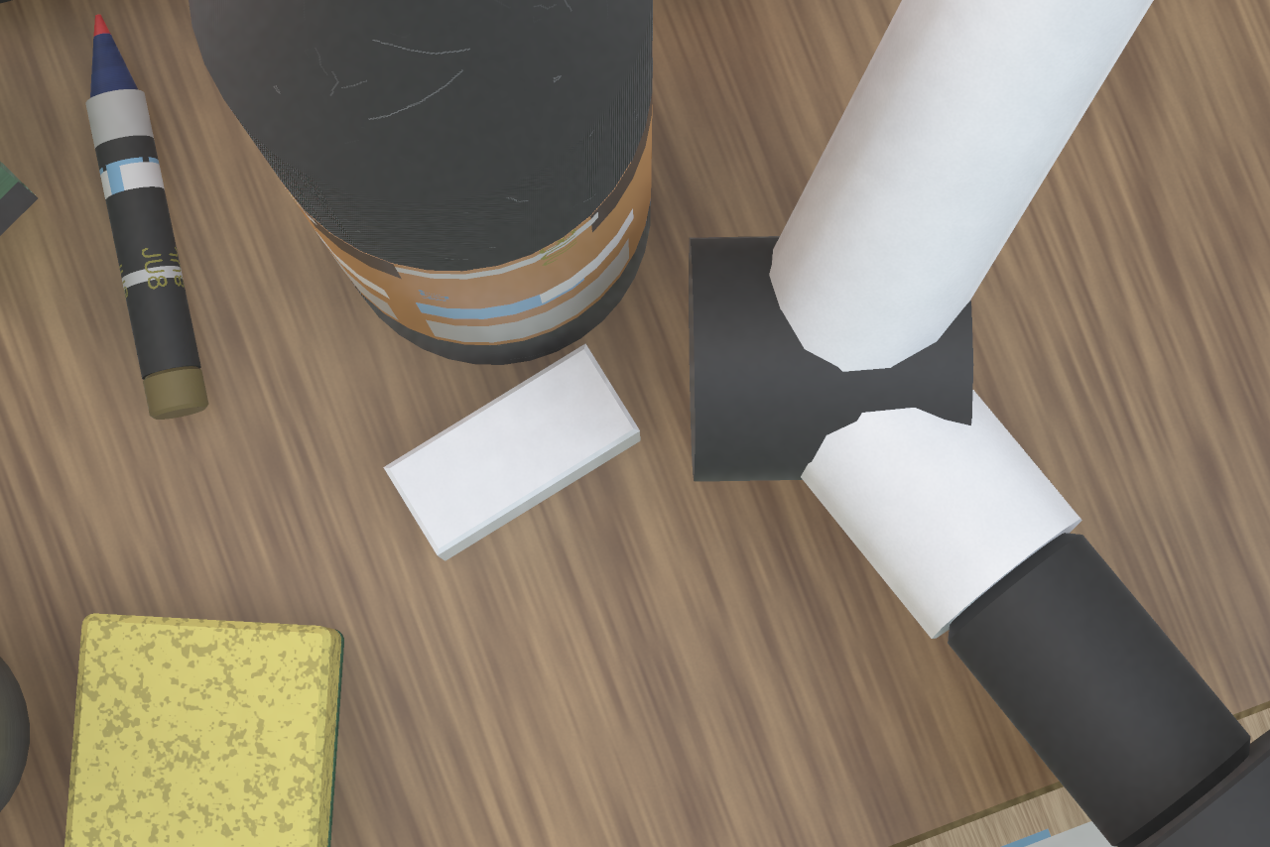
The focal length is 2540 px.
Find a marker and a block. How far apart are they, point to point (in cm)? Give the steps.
Marker: at (143, 235), depth: about 69.2 cm
Block: at (513, 452), depth: about 67.2 cm
Offset in the image plane: about 11.8 cm
Depth offset = 69.2 - 67.2 = 2.0 cm
Distance = sqrt(offset in the image plane^2 + depth offset^2) = sqrt(11.8^2 + 2.0^2) = 12.0 cm
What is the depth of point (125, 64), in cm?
70.4
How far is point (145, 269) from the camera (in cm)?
69.1
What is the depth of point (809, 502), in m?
0.70
